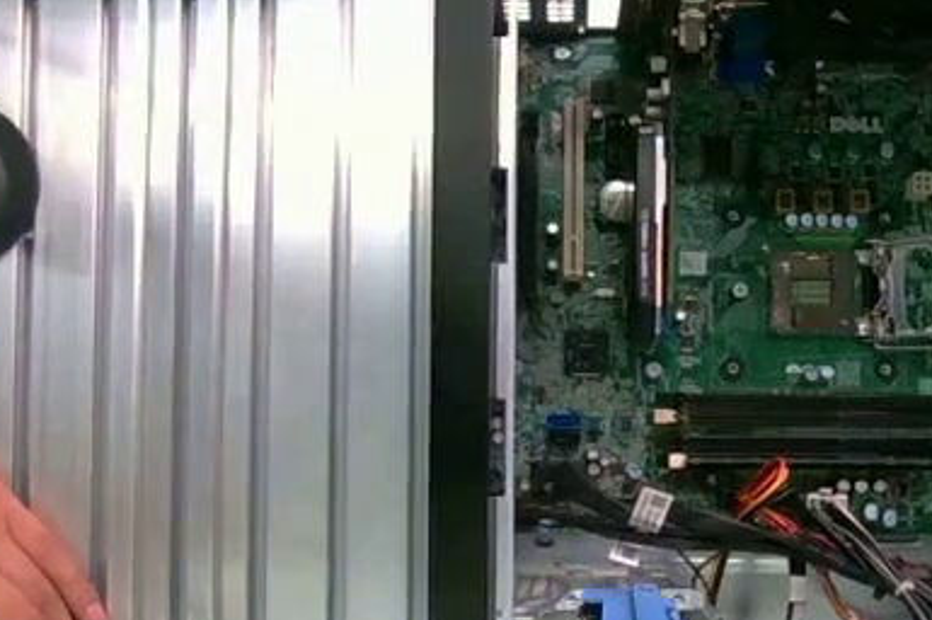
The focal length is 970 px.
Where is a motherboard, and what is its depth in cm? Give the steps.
Pixel: (763, 267)
Endpoints: (740, 484), (772, 74)
Size in the image = √((772 - 740)² + (484 - 74)²) = 411 px
Real size ≈ 20.2 cm
Distance = focal length · real size / size in the image = 970 · 20.2 / 411 = 47.7 cm
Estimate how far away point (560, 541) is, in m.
0.465
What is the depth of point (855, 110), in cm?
47.1
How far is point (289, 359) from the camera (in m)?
0.479
